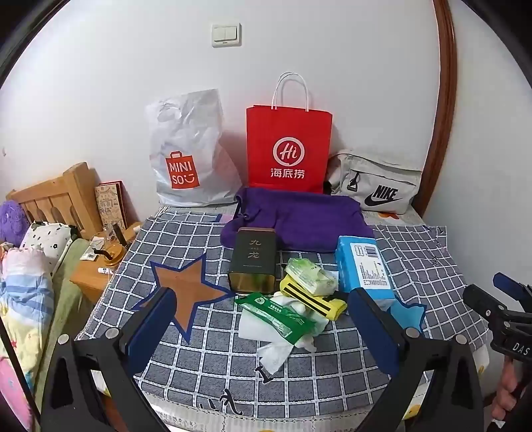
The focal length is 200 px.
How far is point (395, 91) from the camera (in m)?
0.466
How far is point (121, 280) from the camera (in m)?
0.346
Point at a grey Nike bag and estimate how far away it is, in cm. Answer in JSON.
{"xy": [376, 183], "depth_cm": 54.1}
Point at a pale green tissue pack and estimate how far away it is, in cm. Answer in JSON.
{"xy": [309, 274], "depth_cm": 29.2}
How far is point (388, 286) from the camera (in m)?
0.306
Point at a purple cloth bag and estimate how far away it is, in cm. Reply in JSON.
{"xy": [299, 221], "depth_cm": 53.5}
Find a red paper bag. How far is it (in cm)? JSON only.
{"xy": [288, 150], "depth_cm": 51.9}
